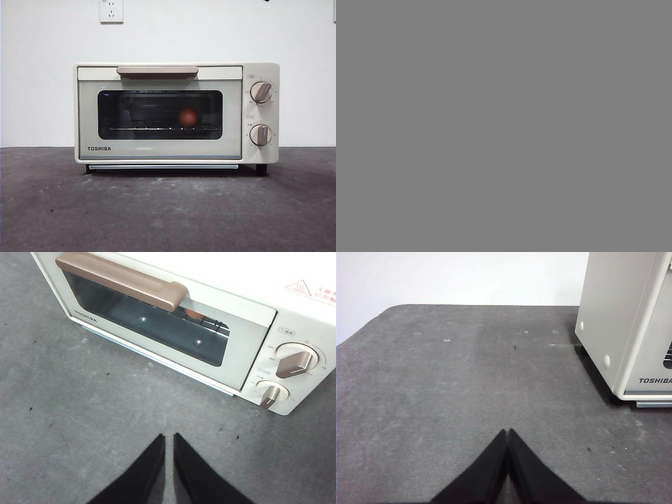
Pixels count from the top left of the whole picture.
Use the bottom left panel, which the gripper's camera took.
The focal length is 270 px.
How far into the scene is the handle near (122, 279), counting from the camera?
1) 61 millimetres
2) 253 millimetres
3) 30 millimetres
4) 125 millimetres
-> 2) 253 millimetres
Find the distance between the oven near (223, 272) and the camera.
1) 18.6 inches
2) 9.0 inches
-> 2) 9.0 inches
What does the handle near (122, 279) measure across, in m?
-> 0.024 metres
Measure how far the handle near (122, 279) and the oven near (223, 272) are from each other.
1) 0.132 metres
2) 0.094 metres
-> 2) 0.094 metres
